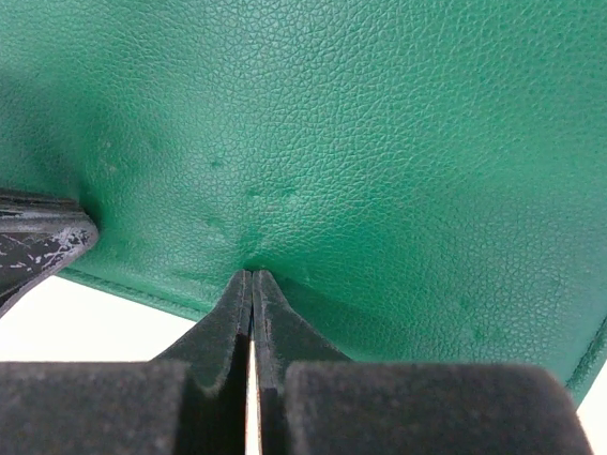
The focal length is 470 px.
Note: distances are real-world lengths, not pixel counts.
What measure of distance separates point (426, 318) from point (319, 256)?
3.6 centimetres

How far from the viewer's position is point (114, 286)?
16.0cm

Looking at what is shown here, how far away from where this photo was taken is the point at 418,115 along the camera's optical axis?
0.121 metres

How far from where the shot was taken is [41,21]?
13.1 centimetres

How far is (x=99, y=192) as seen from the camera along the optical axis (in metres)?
0.147

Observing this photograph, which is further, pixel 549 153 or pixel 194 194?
pixel 194 194

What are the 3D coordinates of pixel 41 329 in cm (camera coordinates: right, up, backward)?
(-17.5, -6.8, -29.3)

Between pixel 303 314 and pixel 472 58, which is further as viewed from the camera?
pixel 303 314

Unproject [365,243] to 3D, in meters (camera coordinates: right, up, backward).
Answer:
(0.017, -0.005, -0.136)

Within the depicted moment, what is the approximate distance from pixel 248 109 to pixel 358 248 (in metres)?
0.050

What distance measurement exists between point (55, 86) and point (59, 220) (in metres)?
0.042

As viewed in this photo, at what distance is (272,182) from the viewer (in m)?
0.134

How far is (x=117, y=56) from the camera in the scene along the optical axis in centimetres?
13.0

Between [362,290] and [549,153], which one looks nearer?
[549,153]

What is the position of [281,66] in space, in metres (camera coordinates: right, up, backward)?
(-0.006, 0.042, -0.123)

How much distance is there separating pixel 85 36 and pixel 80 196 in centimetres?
5.0

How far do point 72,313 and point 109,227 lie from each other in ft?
0.542

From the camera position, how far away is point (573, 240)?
0.126m

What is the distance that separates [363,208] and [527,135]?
0.044m

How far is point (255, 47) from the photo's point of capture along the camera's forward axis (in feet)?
0.402

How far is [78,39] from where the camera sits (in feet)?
0.429
